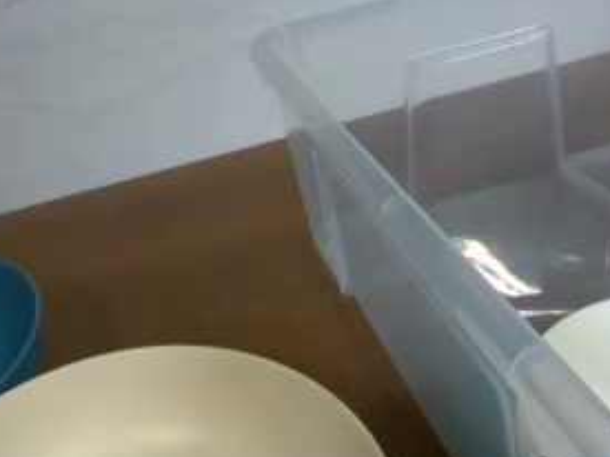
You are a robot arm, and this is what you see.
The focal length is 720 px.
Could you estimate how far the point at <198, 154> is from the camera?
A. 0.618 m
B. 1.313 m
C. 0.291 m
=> A
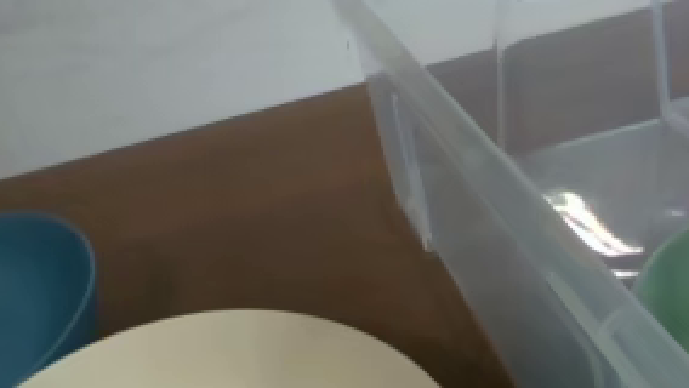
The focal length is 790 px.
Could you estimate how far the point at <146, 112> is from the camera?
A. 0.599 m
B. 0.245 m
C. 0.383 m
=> A
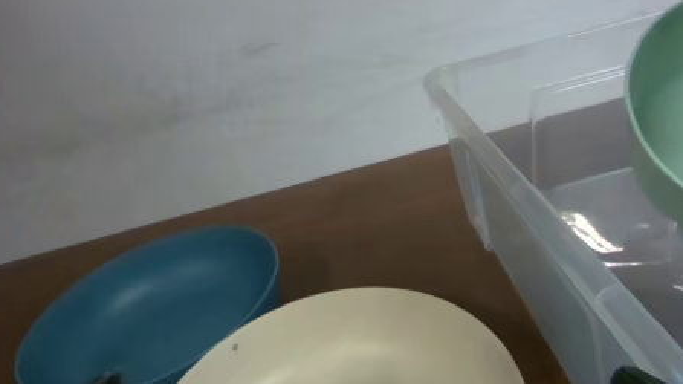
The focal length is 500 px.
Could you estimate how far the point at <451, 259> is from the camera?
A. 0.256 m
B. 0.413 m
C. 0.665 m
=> B
